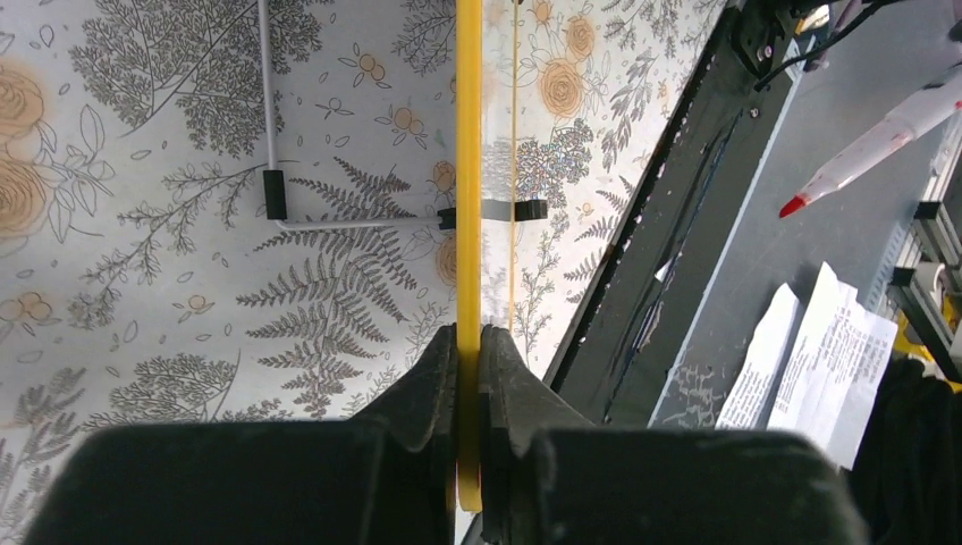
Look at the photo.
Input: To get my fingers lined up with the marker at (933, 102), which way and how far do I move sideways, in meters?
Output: Right by 0.115 m.
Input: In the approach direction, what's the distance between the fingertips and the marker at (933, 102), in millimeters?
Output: 31 mm.
